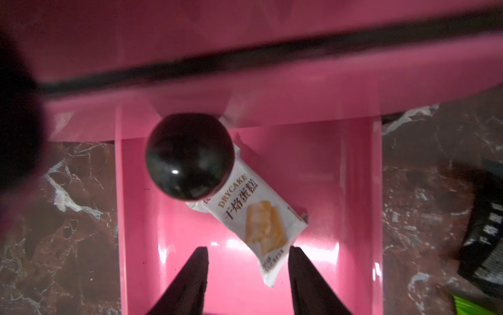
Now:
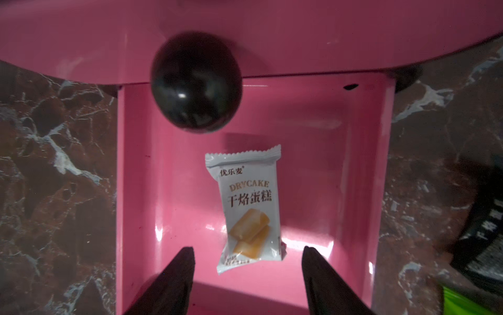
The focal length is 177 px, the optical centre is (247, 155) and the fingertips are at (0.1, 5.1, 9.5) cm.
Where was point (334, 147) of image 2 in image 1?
[330, 162]
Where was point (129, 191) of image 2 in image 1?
[130, 228]
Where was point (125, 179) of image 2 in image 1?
[126, 217]
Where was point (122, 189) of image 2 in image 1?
[124, 227]
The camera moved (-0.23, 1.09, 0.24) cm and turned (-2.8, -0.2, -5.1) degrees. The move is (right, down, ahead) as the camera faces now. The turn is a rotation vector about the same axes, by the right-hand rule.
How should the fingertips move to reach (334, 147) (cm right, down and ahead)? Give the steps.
Same point in image 1: (330, 162)
Lens distortion: small, but non-square pixels can throw off triangulation
Estimated depth ≈ 13.4 cm
Right of the camera ≈ 6.7 cm
Down from the camera ≈ -0.5 cm
Offset = (right, down, depth) − fingertips = (6.7, -0.5, 13.4) − (0.1, 5.1, 9.5) = (6.6, -5.6, 3.9) cm
Between the fingers? no
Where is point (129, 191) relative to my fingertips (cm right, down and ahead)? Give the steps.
Same point in image 1: (130, 228)
Lens distortion: small, but non-square pixels can throw off triangulation
Estimated depth ≈ 13.4 cm
Right of the camera = (x − centre x) × depth / focal length = (129 − 247) × 13.4 / 177 = -8.9 cm
Down from the camera = (y − centre y) × depth / focal length = (191 − 155) × 13.4 / 177 = 2.7 cm
Offset = (right, down, depth) − fingertips = (-8.9, 2.7, 13.4) − (0.1, 5.1, 9.5) = (-9.0, -2.4, 3.9) cm
Between the fingers? no
